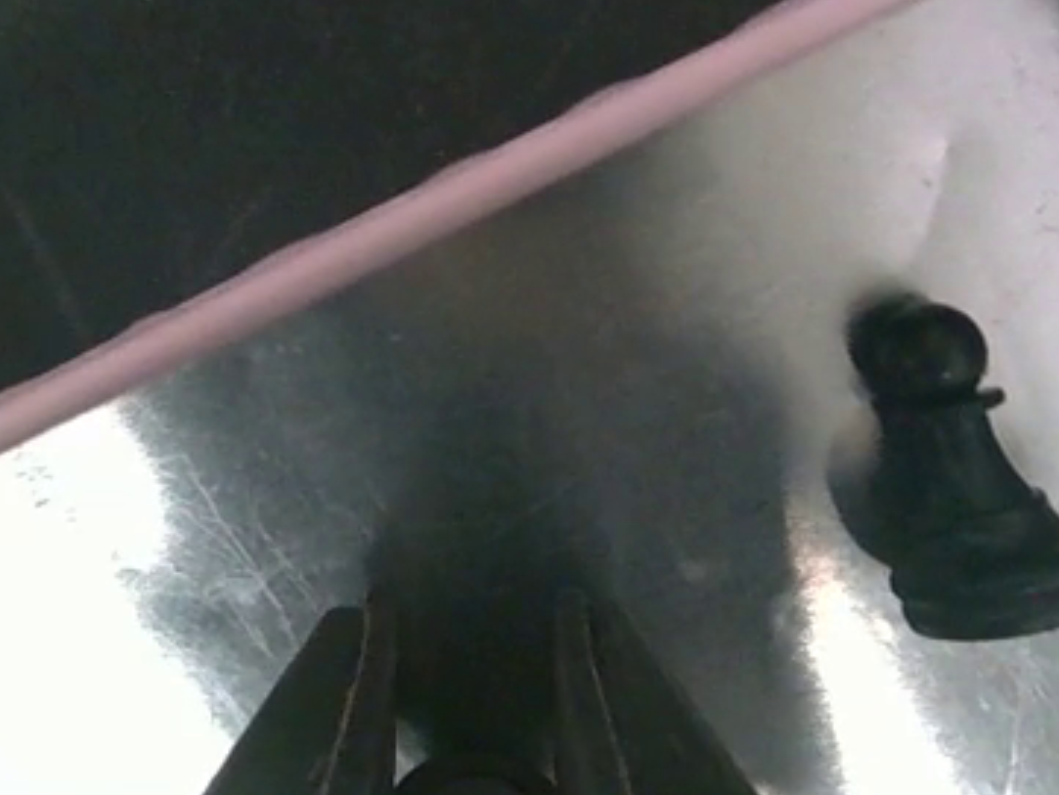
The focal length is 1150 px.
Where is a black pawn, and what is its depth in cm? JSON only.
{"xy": [984, 558], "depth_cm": 8.3}
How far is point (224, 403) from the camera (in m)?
0.099
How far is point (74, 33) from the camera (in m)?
0.098
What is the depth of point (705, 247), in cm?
9.5
